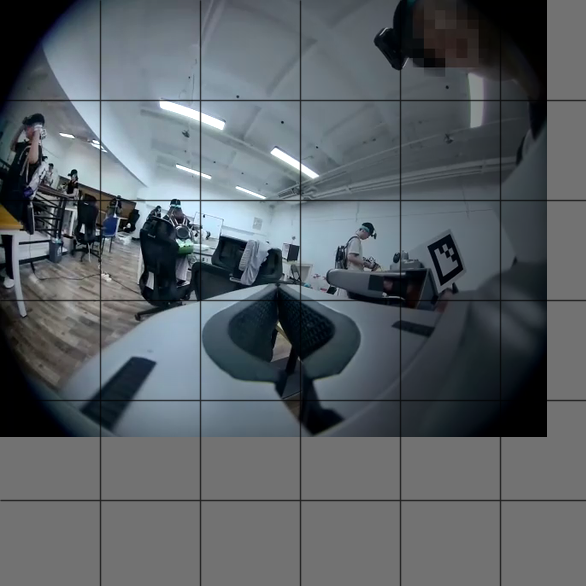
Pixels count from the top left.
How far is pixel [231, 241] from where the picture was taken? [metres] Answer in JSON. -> {"estimate_m": 0.6}
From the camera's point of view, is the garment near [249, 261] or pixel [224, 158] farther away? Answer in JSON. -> {"estimate": "pixel [224, 158]"}
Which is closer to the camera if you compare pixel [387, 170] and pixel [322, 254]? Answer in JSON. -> {"estimate": "pixel [387, 170]"}
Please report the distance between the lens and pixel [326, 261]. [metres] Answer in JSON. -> {"estimate_m": 3.5}
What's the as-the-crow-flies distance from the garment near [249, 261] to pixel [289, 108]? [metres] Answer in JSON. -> {"estimate_m": 3.0}
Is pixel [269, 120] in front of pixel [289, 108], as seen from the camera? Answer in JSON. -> {"estimate": false}
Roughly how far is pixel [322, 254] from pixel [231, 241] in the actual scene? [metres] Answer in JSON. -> {"estimate_m": 3.6}
